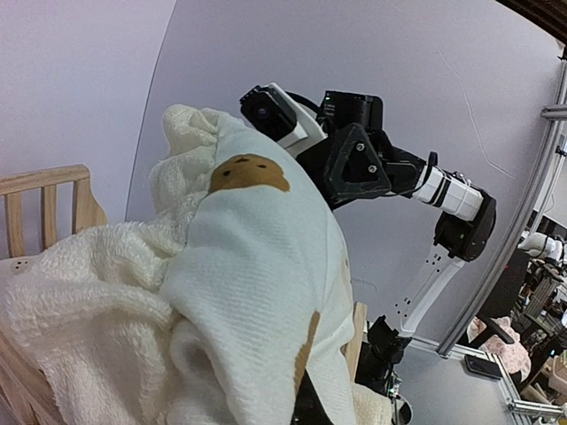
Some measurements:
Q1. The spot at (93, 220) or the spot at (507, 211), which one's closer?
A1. spot at (93, 220)

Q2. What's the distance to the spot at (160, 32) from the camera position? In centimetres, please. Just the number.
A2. 68.3

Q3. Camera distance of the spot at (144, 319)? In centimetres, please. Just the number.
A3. 7.4

